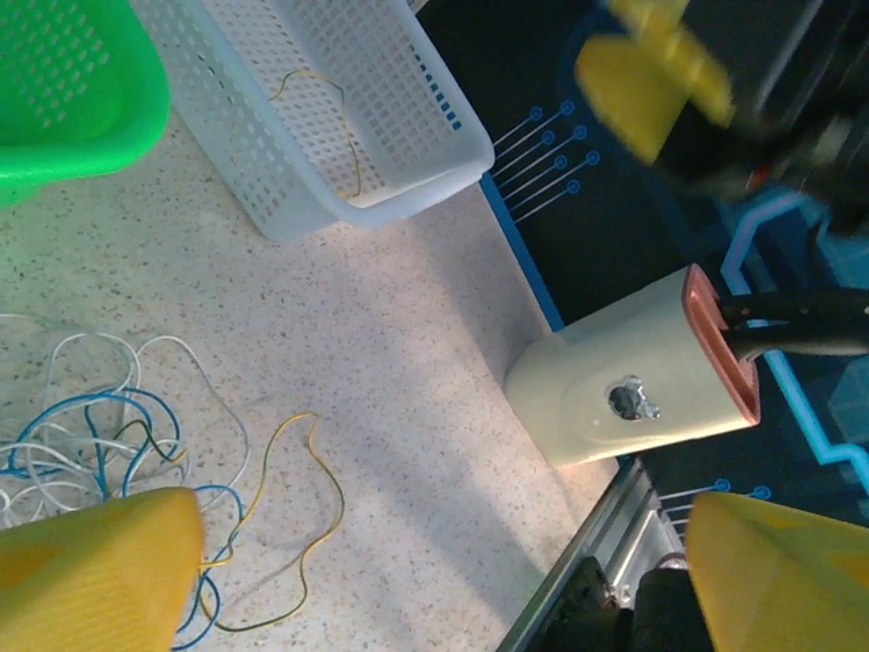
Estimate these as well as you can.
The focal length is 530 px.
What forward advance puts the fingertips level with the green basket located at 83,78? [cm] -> 23.6 centimetres.
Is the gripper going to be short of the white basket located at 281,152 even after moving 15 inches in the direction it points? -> No.
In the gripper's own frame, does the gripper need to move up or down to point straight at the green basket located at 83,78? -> Up.
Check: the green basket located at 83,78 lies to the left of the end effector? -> Yes.
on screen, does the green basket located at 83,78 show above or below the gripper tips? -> Above.
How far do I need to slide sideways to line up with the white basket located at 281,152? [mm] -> Left by 100 millimetres.
